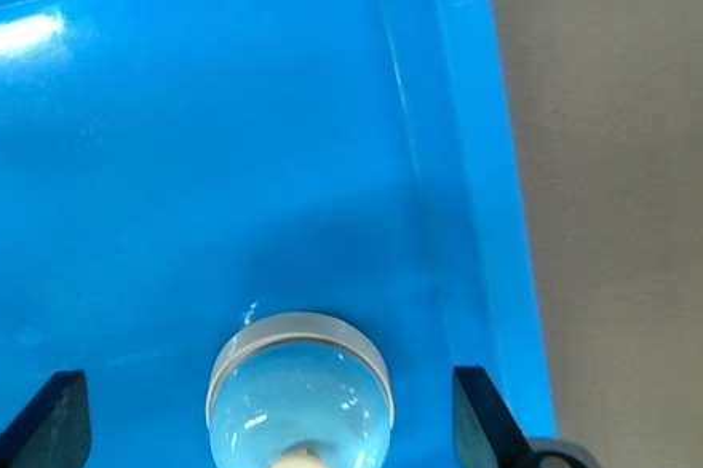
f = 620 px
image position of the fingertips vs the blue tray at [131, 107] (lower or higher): Lower.
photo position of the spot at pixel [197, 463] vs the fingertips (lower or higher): Lower.
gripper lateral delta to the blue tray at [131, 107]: Left 4.5 cm.
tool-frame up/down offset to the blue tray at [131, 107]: Up 7.0 cm.
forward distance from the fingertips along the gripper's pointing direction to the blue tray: 3.8 cm.
